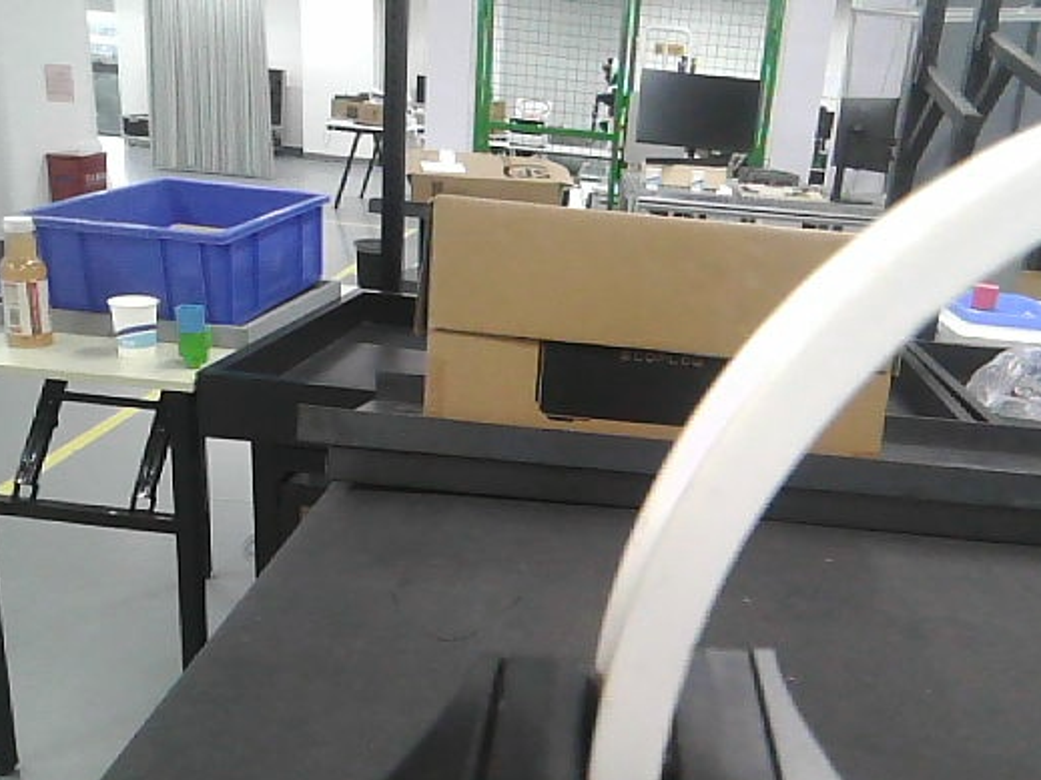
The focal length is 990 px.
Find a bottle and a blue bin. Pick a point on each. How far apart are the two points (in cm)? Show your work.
Bottle: at (19, 281), depth ~ 143.4 cm
Blue bin: at (179, 241), depth ~ 150.9 cm
Gap in the image plane ~ 21.1 cm
Depth gap = 150.9 - 143.4 = 7.5 cm
Total distance = sqrt(gap in the image plane**2 + depth gap**2) = sqrt(21.1**2 + 7.5**2) = 22.4 cm
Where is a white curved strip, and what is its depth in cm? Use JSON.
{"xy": [831, 301], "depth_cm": 8.4}
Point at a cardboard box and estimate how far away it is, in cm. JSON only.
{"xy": [650, 323], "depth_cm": 96.6}
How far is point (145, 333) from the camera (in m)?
1.46
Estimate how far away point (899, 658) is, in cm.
77.9
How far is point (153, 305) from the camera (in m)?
1.47
